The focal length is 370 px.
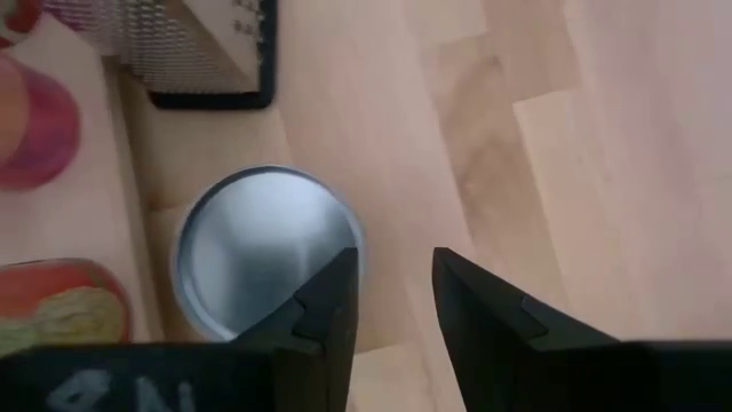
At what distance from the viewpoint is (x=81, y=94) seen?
186 mm

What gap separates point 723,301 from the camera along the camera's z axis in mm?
220

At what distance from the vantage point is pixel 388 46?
0.762 feet

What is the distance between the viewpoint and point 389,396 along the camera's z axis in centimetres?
21.9

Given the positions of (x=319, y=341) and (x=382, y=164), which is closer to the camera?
(x=319, y=341)

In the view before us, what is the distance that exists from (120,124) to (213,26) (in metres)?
0.08

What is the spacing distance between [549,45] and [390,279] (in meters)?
0.18

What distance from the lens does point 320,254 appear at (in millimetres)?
129

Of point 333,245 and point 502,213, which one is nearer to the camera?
point 333,245

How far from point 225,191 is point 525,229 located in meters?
0.18

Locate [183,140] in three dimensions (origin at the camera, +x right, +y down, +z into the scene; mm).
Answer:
(-114, -40, 229)

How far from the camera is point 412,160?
0.748 ft

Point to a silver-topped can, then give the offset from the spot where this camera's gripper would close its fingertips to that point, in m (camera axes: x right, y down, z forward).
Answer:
[261, 254], offset (-0.047, -0.001, 0.019)

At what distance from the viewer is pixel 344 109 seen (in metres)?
0.23

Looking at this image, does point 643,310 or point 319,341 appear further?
point 643,310

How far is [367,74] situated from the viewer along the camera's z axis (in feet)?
0.76

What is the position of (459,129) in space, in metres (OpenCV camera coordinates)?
(0.058, -0.047, 0.229)

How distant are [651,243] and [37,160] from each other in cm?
33.4
